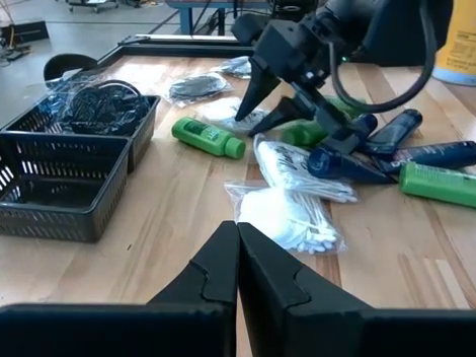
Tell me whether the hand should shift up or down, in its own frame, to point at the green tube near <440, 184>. Shift down.
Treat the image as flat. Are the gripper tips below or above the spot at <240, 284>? In the image, the gripper tips are above the spot at <240, 284>.
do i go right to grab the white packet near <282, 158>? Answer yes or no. yes
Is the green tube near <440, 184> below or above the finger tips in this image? In the image, the green tube near <440, 184> is above the finger tips.
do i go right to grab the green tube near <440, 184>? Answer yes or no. yes
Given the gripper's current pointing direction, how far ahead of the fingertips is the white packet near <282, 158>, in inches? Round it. Roughly 9 inches ahead of the tips.
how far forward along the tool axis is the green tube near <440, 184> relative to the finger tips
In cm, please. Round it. The green tube near <440, 184>: 21 centimetres.
